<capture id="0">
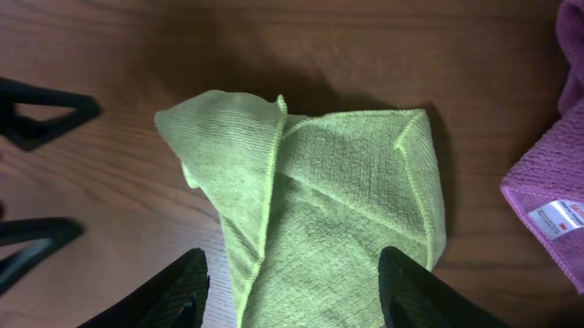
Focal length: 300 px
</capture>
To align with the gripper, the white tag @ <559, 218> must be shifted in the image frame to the left.
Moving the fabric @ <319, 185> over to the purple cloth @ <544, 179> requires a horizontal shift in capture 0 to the right.
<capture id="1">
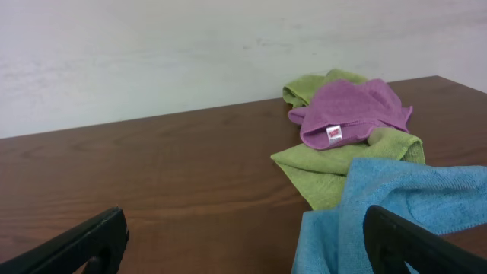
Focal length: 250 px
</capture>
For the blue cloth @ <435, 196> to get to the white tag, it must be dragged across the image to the left.
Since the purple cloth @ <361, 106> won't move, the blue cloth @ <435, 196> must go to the left in the image to meet it.
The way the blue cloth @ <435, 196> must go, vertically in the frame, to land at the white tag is up.
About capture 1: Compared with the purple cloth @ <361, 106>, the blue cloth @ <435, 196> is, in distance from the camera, closer.
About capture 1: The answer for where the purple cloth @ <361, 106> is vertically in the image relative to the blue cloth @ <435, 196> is up.
